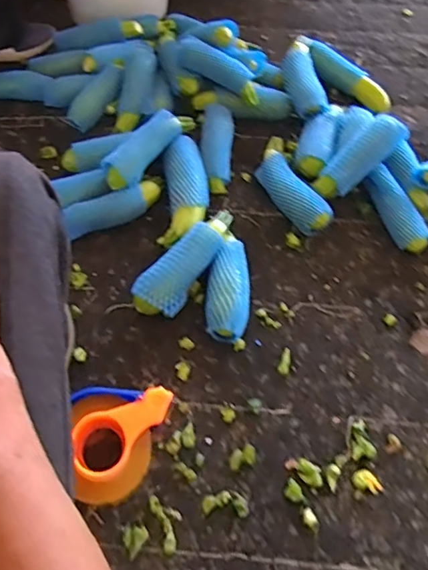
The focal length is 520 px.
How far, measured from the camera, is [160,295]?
0.911 m

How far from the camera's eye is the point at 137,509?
81.1 cm

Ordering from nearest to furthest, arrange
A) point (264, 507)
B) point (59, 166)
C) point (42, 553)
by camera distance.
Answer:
point (42, 553) < point (264, 507) < point (59, 166)

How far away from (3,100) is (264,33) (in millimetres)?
709

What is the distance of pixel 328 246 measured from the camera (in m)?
1.033

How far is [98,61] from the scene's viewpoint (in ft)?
3.687

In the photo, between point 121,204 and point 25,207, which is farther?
point 121,204

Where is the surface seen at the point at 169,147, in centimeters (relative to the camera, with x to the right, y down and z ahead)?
(-9.2, -28.8, 102.9)

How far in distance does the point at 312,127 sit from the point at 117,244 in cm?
48.8

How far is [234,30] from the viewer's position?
1098 mm

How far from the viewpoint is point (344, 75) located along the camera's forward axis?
1.203 metres

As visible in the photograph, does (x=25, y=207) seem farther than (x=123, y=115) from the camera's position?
No

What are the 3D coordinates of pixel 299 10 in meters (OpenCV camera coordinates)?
(0.247, -0.789, 1.390)

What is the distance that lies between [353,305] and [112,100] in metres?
0.663

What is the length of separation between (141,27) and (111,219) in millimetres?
555

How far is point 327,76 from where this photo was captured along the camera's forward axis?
120.4cm

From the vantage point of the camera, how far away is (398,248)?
3.392ft

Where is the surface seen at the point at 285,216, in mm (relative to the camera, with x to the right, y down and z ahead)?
(135, -141, 1019)

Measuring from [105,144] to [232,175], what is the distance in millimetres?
274

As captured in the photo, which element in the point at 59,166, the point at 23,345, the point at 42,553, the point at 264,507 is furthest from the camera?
the point at 59,166

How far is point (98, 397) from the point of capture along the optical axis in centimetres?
81.6

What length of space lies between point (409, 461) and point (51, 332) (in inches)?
25.54

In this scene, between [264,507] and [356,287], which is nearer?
[264,507]
